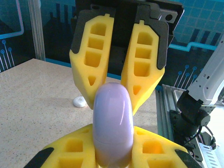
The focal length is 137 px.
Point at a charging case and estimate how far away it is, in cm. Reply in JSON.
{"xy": [112, 112], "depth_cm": 6.1}
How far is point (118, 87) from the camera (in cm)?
7.2
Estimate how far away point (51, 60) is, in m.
0.824
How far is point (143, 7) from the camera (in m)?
0.104
